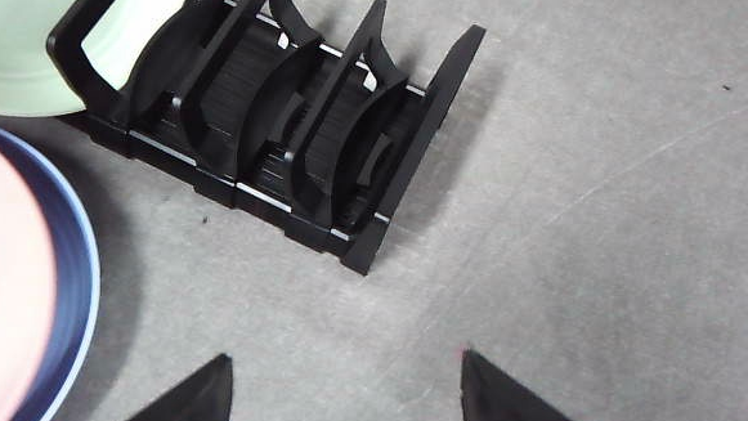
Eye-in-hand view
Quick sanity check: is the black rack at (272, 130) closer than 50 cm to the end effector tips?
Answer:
Yes.
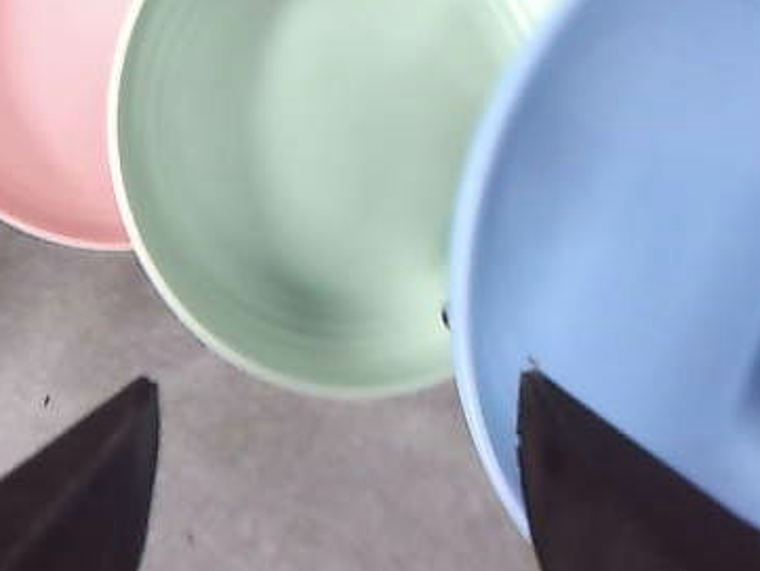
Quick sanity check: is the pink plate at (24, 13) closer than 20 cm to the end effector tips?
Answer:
No.
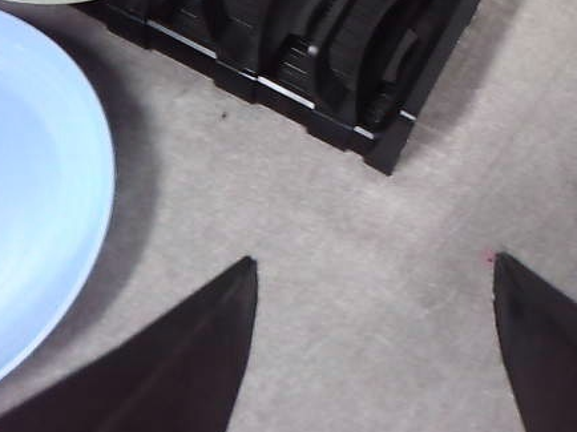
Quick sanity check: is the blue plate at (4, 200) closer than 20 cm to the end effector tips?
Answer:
No.
